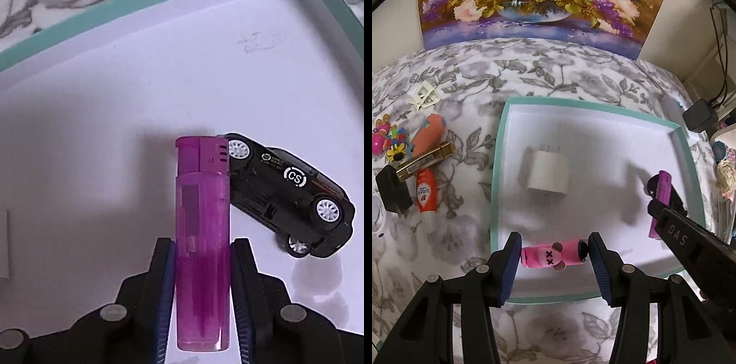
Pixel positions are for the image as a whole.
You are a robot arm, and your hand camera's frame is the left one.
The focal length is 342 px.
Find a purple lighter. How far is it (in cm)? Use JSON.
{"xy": [201, 205], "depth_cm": 11.9}
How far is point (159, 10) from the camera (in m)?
0.192
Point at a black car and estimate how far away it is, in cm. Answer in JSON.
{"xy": [295, 194], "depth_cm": 13.0}
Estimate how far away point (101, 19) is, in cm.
18.5
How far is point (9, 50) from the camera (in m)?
0.178
